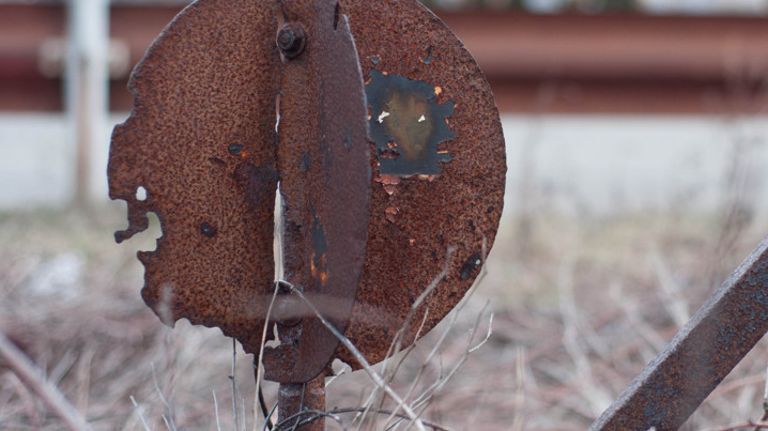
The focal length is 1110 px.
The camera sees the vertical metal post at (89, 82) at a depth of 440 centimetres.
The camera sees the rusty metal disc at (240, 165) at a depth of 82 centimetres.
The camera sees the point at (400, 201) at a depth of 83 centimetres.
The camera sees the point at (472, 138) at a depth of 84 centimetres.
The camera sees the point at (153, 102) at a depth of 80 centimetres.
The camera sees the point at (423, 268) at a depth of 84 centimetres.
